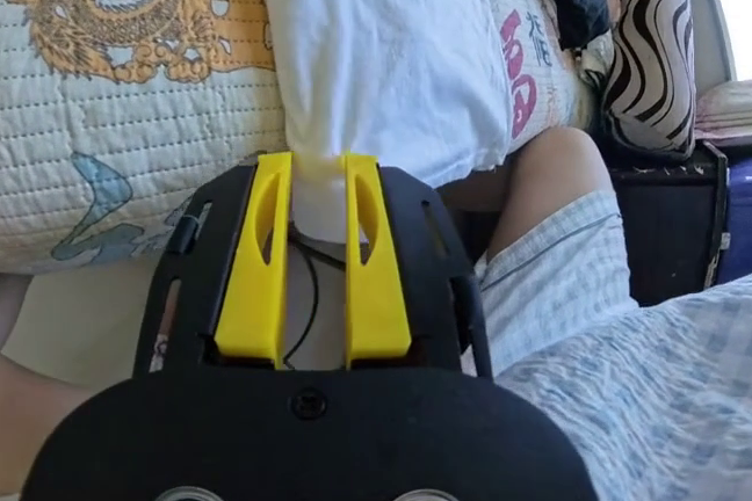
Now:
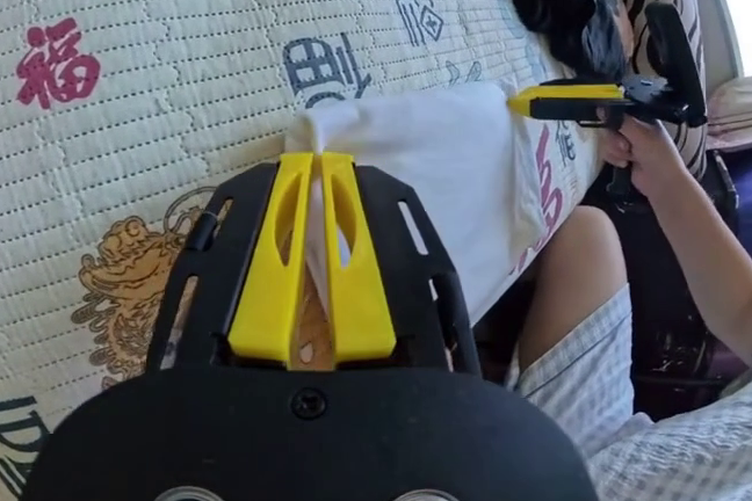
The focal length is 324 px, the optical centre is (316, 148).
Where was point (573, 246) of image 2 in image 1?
[553, 148]
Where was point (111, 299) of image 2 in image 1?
out of view
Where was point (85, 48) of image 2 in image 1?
out of view
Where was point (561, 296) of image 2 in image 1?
[537, 194]
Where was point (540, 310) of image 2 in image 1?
[513, 210]
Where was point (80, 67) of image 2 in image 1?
out of view
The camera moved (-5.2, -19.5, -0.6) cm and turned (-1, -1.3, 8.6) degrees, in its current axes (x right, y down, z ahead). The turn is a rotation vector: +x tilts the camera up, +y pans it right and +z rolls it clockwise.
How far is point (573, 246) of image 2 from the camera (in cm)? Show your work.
Same point in image 1: (553, 148)
Lens distortion: too large to triangulate
Estimated depth ≈ 37.7 cm
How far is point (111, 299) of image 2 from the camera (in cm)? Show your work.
Same point in image 1: out of view, so can't triangulate
Estimated depth ≈ 12.8 cm
